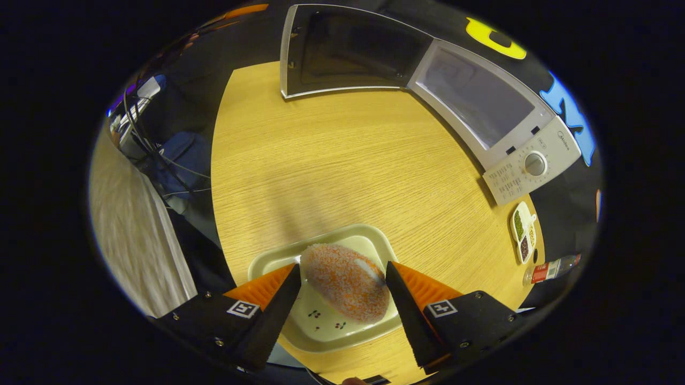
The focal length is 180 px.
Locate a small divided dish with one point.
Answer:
(524, 232)

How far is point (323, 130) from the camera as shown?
24.6 cm

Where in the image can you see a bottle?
(551, 269)

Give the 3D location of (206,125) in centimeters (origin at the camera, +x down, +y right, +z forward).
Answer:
(-52.3, -88.3, 75.6)

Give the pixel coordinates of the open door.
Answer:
(342,51)

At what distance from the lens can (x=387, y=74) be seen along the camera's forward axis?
29.1cm

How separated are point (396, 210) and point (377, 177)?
0.057 metres

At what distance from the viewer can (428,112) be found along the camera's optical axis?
34.2 cm

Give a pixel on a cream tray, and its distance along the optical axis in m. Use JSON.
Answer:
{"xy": [332, 233], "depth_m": 0.182}

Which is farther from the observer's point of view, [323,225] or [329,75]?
[329,75]

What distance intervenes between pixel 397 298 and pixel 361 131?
0.257 metres

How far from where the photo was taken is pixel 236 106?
0.814 ft

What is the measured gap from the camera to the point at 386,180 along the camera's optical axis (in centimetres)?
22.8

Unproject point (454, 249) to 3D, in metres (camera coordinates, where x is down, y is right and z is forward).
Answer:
(0.089, 0.163, 0.203)

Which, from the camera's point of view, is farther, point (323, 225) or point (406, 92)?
point (406, 92)

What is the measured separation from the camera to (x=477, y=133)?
27.5cm

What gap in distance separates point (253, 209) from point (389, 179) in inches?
7.09

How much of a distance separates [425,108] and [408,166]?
25.0cm

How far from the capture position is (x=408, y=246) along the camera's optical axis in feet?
0.642

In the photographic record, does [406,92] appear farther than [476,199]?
Yes

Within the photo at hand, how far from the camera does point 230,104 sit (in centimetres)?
24.9
